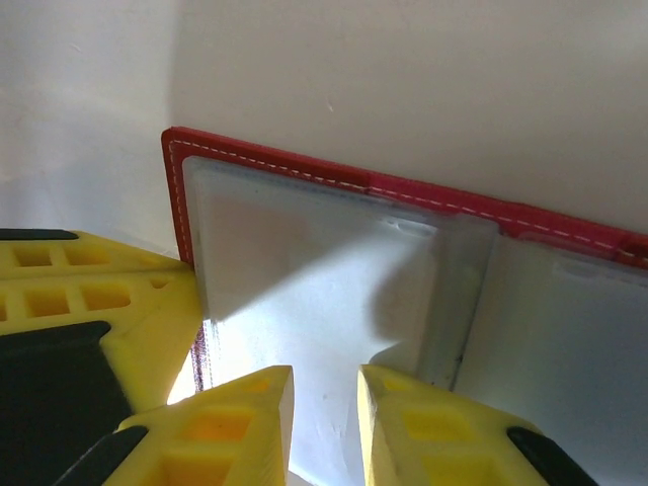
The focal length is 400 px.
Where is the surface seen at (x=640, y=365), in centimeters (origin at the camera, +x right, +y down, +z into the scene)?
(5.3, 2.0, 6.6)

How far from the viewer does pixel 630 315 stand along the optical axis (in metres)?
0.06

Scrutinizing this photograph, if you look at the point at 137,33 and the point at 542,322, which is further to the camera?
the point at 137,33

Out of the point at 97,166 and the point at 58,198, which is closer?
the point at 97,166

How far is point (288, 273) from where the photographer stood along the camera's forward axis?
0.305 feet

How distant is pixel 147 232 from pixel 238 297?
0.04 m

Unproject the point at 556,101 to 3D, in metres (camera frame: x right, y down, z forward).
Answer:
(0.035, -0.021, 0.059)

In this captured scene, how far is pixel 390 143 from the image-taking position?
75 millimetres

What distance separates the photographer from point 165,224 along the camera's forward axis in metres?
0.12

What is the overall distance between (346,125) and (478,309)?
4.4 centimetres

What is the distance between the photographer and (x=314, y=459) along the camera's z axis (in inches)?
4.68

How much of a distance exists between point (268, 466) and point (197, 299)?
0.06 m

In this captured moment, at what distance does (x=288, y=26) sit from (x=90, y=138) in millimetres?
81

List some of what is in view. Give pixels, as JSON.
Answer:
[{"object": "clear sleeves", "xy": [304, 263]}]

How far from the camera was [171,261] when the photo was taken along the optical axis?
11.7 centimetres

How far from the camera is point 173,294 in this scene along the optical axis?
0.10 meters

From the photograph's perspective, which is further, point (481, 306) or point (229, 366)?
point (229, 366)

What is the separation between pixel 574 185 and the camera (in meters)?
0.06
